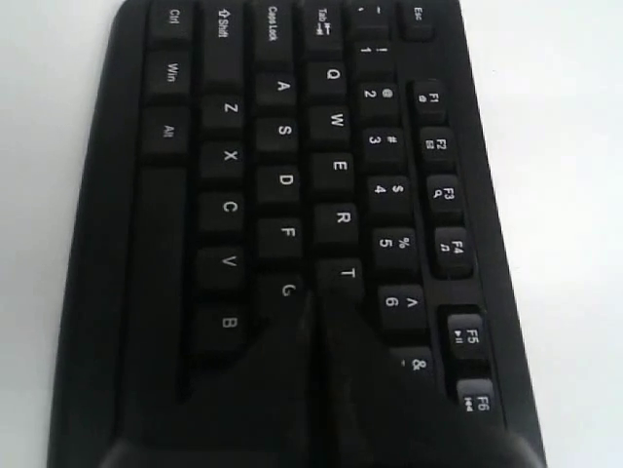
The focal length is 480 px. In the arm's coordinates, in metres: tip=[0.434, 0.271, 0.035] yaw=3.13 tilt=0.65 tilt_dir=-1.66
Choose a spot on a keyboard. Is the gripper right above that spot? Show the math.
Keyboard: at (286, 148)
Spot straight below the gripper: (308, 351)
Offset right in the image ≈ -0.009 m
Offset up in the image ≈ 0.068 m
Image right, in the arm's axes = (cos(yaw), sin(yaw)) = (cos(3.13), sin(3.13)) = (-1.000, 0.012)
Image up, in the arm's axes = (-sin(yaw), cos(yaw)) = (-0.012, -1.000)
Move = offset right × image right + offset up × image up = -0.009 × (-1.000, 0.012) + 0.068 × (-0.012, -1.000) = (0.008, -0.068) m
Goal = tip + move = (0.434, 0.271) + (0.008, -0.068) = (0.442, 0.203) m
Distance to move = √(0.008² + (-0.068)²) = 0.068 m
Lined up (within 0.02 m)? 0.068 ≥ 0.02, so no
